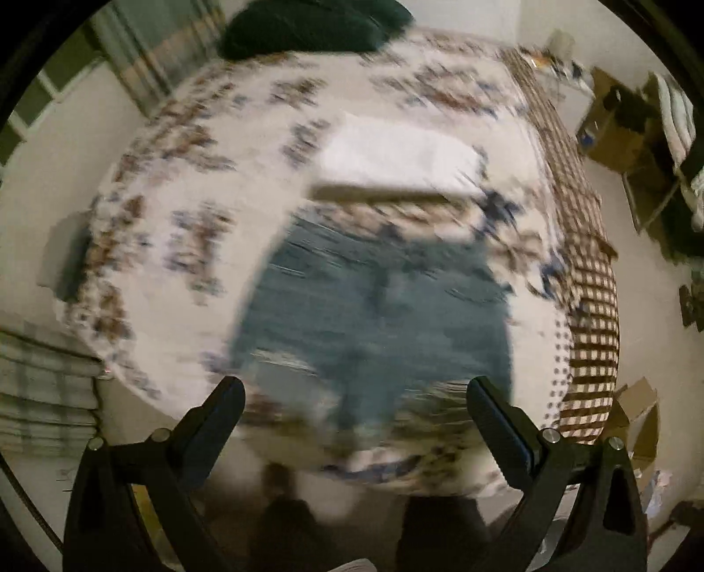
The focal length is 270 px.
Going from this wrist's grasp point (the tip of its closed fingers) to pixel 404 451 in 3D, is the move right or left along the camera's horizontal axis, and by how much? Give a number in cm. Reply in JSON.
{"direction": "right", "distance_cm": 8.6}

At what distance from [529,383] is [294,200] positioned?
592mm

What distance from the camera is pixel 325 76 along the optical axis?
774 millimetres

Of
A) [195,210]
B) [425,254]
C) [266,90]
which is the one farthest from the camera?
[266,90]

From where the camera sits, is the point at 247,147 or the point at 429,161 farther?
the point at 247,147

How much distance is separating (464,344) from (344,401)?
0.218 m

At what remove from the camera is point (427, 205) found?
1.661 feet

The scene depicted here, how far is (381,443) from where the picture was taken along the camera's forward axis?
389 millimetres

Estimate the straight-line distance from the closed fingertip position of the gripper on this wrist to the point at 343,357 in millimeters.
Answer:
312

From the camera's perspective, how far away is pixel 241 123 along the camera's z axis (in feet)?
2.355

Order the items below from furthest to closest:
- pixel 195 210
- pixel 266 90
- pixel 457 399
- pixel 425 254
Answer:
pixel 266 90, pixel 195 210, pixel 425 254, pixel 457 399

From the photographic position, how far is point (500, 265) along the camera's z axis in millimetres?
450

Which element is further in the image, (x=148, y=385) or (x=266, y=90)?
(x=266, y=90)

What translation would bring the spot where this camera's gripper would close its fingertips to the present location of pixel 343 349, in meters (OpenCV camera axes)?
(-0.013, 0.052, 0.309)

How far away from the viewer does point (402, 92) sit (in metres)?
0.679

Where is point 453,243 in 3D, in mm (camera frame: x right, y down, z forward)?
(191, -101, 475)

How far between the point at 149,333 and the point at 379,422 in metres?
0.547

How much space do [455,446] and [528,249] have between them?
0.393 m

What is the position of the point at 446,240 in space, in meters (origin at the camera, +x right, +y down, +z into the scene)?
(0.179, -0.105, 0.478)

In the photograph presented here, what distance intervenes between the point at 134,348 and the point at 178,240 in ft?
0.978

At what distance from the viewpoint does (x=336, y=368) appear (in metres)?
0.433

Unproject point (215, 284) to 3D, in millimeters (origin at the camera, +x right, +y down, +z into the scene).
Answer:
(-285, -25, 517)

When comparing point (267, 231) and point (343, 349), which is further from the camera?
point (267, 231)

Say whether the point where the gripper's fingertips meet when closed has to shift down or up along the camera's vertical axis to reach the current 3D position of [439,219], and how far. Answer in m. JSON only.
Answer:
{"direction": "up", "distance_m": 0.185}

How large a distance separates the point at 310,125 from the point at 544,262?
2.261 ft

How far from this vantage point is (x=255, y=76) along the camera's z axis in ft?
2.841

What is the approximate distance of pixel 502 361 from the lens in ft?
1.305
